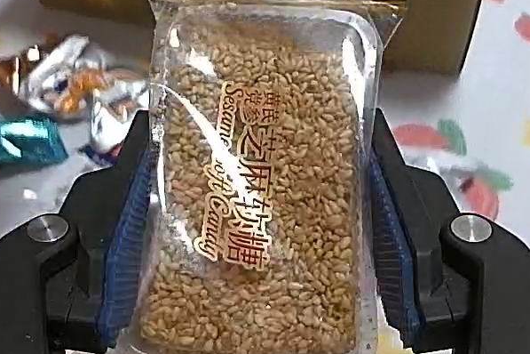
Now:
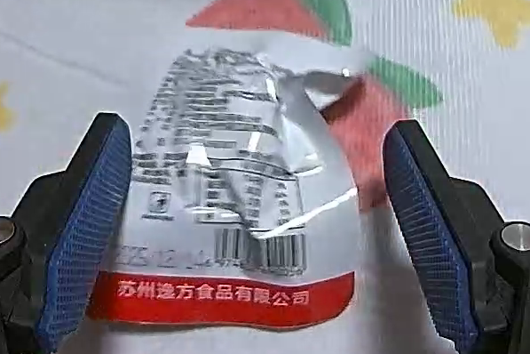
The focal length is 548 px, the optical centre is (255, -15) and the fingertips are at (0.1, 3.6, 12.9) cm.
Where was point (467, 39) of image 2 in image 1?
[526, 155]
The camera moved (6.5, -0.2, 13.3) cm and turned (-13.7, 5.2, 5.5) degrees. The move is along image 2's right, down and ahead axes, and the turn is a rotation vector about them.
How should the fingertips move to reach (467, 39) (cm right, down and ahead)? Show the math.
In image 1: (526, 155)
Lens distortion: too large to triangulate
Depth ≈ 15.5 cm
Right of the camera ≈ 6.4 cm
Down from the camera ≈ 1.6 cm
From the fingertips = (right, down, depth) − fingertips = (6.4, 1.6, 15.5) − (0.1, 3.6, 12.9) = (6.3, -2.0, 2.6) cm
Would closing now pinch that exact spot? no
